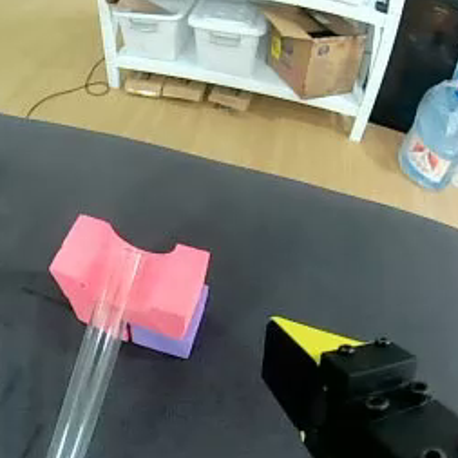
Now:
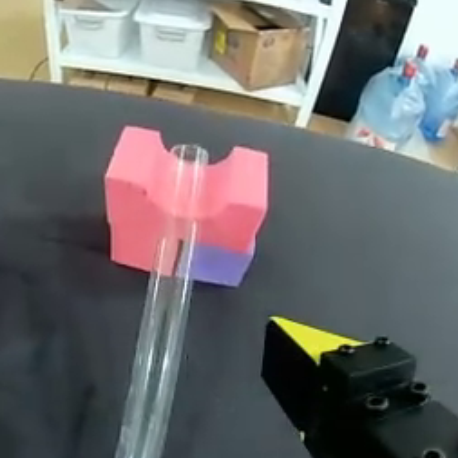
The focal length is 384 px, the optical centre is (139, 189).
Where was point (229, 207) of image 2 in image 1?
[153, 309]
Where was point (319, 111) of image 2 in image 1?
[375, 121]
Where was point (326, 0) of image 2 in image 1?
[382, 7]
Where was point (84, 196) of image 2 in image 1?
hidden
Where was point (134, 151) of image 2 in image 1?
[80, 243]
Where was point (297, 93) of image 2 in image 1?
[354, 102]
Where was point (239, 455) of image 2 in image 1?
out of view
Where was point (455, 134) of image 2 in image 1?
out of view
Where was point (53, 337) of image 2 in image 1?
[20, 379]
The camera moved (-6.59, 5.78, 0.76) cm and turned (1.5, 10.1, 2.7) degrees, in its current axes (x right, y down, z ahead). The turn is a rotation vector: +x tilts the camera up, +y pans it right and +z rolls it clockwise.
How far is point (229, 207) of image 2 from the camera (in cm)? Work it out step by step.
In image 1: (153, 309)
Lens distortion: too large to triangulate
Estimated depth ≈ 18.0 cm
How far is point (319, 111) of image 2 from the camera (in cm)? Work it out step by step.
In image 1: (375, 121)
Lens distortion: too large to triangulate
Estimated depth ≈ 164.9 cm
